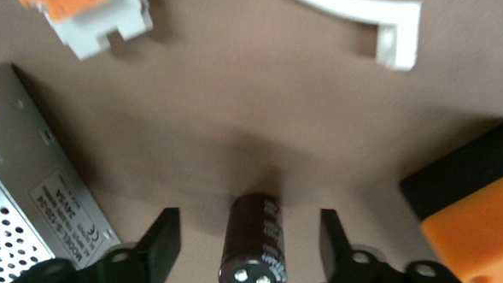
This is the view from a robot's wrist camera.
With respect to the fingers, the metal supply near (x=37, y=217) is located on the left.
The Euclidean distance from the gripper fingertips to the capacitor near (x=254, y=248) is 2.3 centimeters.
